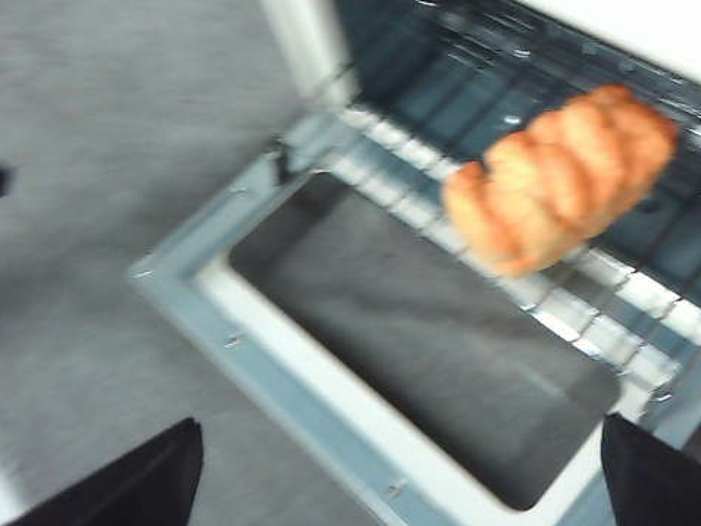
Question: Give the along-axis distance from the fingertip plane to the oven.
A) 22.2 cm
B) 8.9 cm
C) 14.0 cm
D) 5.6 cm
Answer: A) 22.2 cm

Question: How far forward of the tool tip is the bread, along the tool axis?
A) 9.1 cm
B) 17.8 cm
C) 34.6 cm
D) 4.7 cm
Answer: B) 17.8 cm

Question: teleop check: sideways distance from claw to the oven?
A) left 2.7 cm
B) right 2.7 cm
Answer: B) right 2.7 cm

Question: Horizontal alignment with the bread requires moving which way, left or right?
A) right
B) left
Answer: A) right

